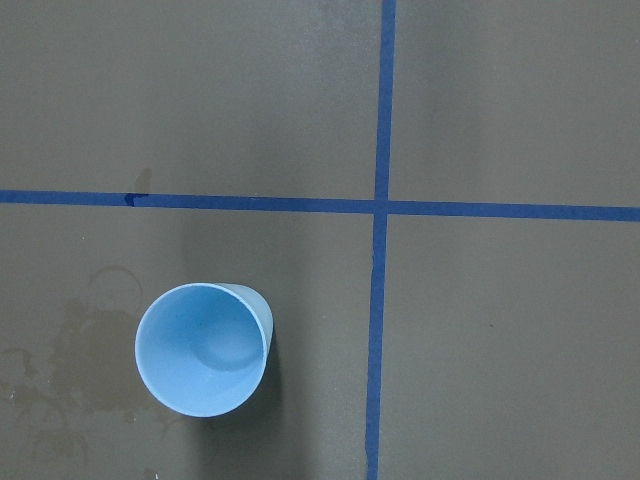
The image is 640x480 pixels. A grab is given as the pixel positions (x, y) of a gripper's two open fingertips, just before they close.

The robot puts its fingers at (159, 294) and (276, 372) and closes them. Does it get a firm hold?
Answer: Yes

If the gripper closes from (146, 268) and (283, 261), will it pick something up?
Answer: No

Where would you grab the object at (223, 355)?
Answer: [[170, 283], [258, 394]]

